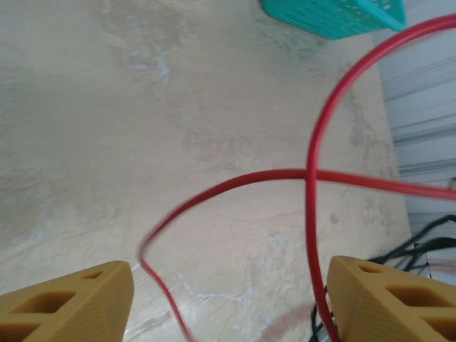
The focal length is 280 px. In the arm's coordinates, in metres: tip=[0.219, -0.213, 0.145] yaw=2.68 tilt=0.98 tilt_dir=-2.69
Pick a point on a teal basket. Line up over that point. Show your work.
Teal basket: pixel (333, 19)
Spot straight below the gripper: (98, 256)
Gap right in the image ≈ 0.247 m
Gap up in the image ≈ 0.304 m
Image right, in the arm's axes = (cos(yaw), sin(yaw)) = (cos(2.68), sin(2.68)) = (-0.895, 0.445)
Image up, in the arm's axes = (-sin(yaw), cos(yaw)) = (-0.445, -0.895)
Move = gap right × image right + gap up × image up = 0.247 × (-0.895, 0.445) + 0.304 × (-0.445, -0.895) = (-0.356, -0.162) m
Goal = tip + move = (0.219, -0.213) + (-0.356, -0.162) = (-0.137, -0.375) m
Distance to move = √((-0.356)² + (-0.162)²) = 0.391 m
Lined up before moving (within 0.02 m)? 0.391 ≥ 0.02, so no
